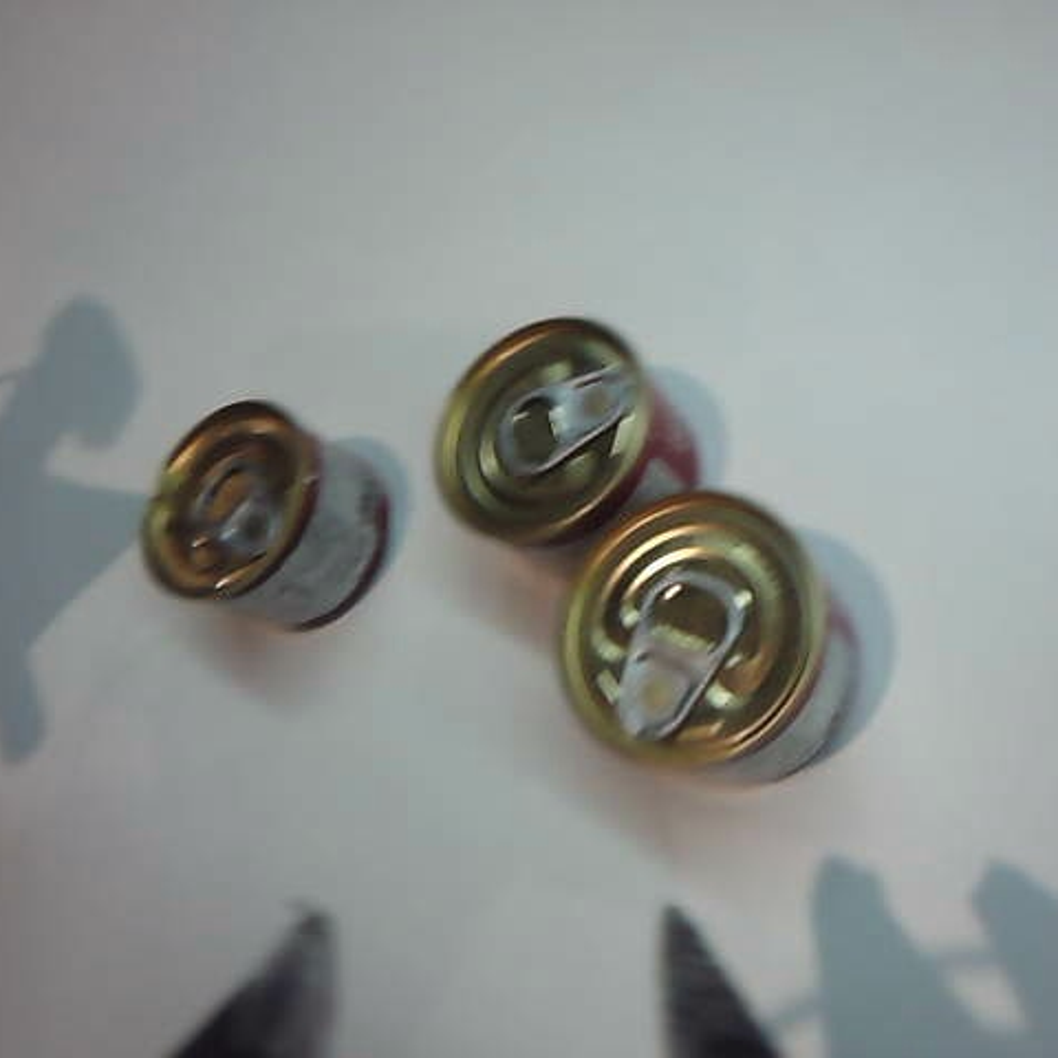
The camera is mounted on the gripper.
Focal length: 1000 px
- the gold lid located at (695, 633) width across: 5.2 centimetres.
- required jaw opening for the can located at (263, 519): 6.3 centimetres.
- which nearer the gold lid located at (695, 633) or the can located at (263, 519): The gold lid.
- distance the gold lid located at (695, 633) to the can located at (263, 519): 12.2 centimetres.
